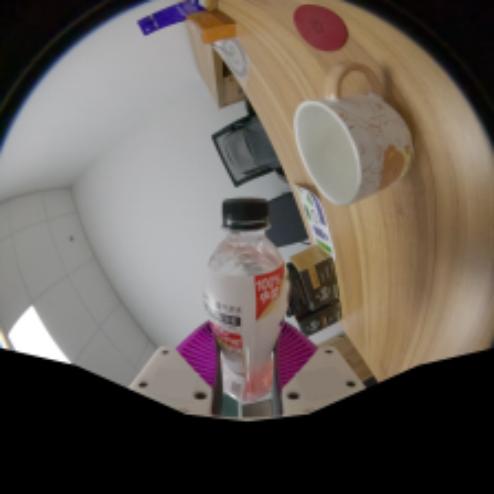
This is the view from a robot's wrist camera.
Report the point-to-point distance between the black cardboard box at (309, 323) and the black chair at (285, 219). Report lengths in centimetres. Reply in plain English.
The Euclidean distance from the black cardboard box at (309, 323) to the black chair at (285, 219) measures 96.1 cm.
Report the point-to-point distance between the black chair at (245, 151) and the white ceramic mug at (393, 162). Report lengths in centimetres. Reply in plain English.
Between the black chair at (245, 151) and the white ceramic mug at (393, 162), the distance is 108.4 cm.
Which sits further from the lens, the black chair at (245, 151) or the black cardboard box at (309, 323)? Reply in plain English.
Ranking the black cardboard box at (309, 323) and the black chair at (245, 151) by depth, the farther comes out as the black chair.
